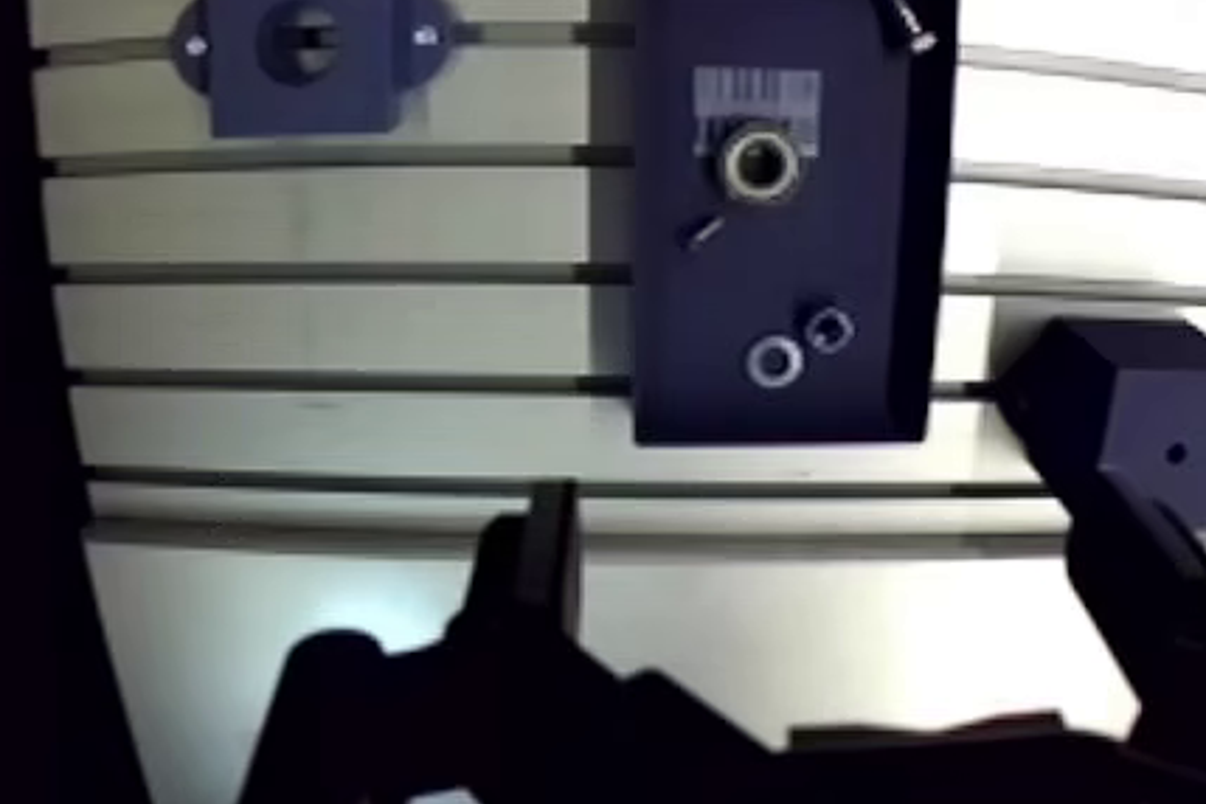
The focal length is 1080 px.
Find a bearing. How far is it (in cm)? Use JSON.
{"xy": [757, 161], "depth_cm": 42.8}
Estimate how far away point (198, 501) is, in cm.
48.5
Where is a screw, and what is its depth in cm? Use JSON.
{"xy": [915, 29], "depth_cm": 39.9}
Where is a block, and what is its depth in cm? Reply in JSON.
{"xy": [1139, 420], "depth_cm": 40.5}
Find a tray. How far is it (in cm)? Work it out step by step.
Position in the image: (678, 378)
Opposite edges: (636, 185), (948, 185)
Apparent size = 948 − 636 = 312 px
Physical size ≈ 12.6 cm
Distance from the camera = focal length × physical size / apparent size = 1080 × 12.6 / 312 = 43.6 cm
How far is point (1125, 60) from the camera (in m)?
0.422
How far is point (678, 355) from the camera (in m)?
0.459
